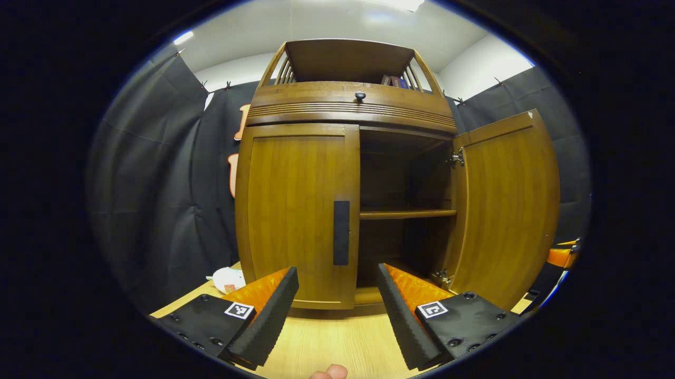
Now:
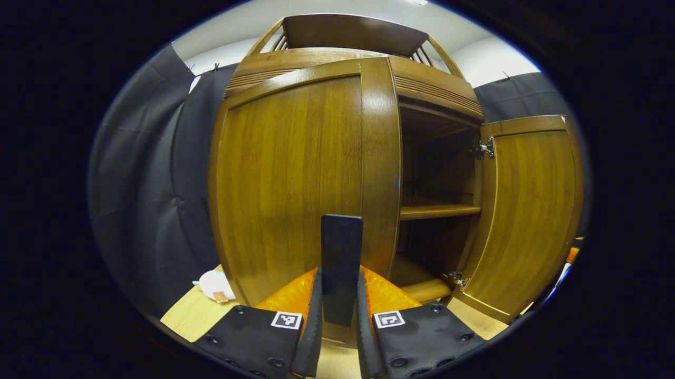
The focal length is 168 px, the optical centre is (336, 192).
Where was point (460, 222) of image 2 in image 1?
[442, 225]
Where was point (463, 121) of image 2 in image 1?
[436, 136]
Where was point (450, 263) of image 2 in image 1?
[437, 263]
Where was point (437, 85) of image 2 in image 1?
[411, 107]
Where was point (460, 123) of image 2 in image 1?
[433, 139]
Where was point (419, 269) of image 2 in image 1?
[411, 271]
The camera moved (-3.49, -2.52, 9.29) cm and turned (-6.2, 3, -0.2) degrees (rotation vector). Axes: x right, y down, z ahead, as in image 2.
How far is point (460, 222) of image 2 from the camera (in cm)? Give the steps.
Match in image 1: (442, 225)
Lens distortion: too large to triangulate
Depth ≈ 34.3 cm
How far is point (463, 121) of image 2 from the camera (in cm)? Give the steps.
Match in image 1: (436, 136)
Lens distortion: too large to triangulate
Depth ≈ 25.2 cm
